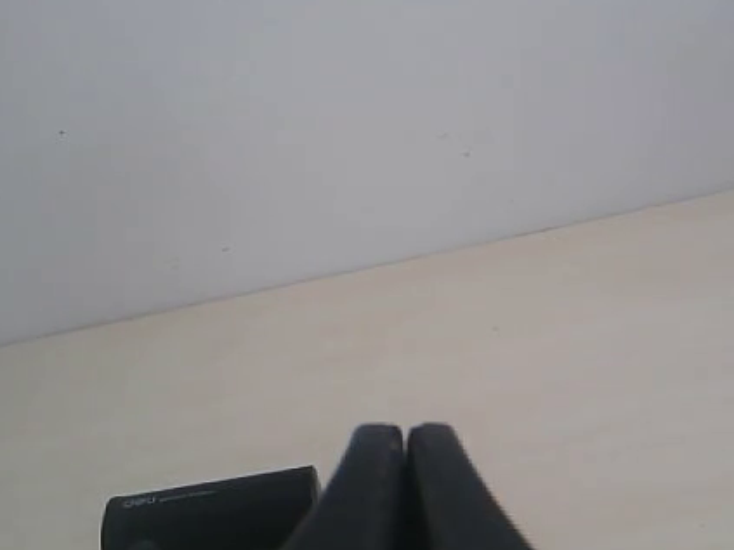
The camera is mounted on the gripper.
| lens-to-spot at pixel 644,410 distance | 19 in |
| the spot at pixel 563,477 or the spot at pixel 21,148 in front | the spot at pixel 563,477 |
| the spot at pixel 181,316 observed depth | 28 in |
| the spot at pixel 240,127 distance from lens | 25 in |
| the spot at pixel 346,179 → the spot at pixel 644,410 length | 12 in |
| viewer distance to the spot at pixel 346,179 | 26 in |
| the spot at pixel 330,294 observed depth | 27 in |
